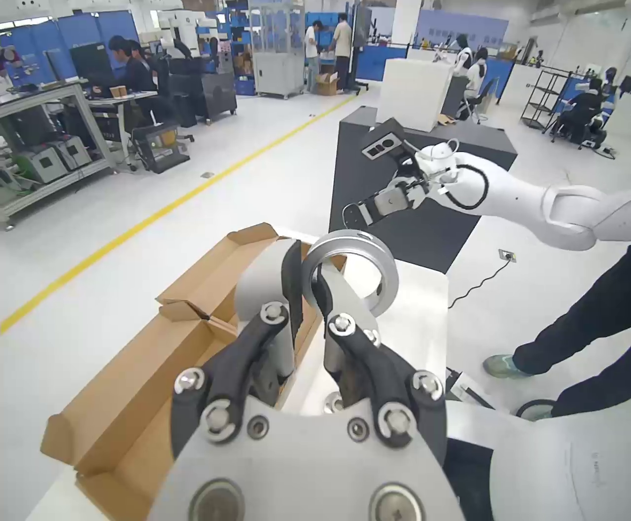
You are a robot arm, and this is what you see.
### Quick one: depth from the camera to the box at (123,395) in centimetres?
approx. 41.8 cm

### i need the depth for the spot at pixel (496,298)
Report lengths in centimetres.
approx. 153.2 cm

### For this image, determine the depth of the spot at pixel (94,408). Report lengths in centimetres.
approx. 48.4 cm

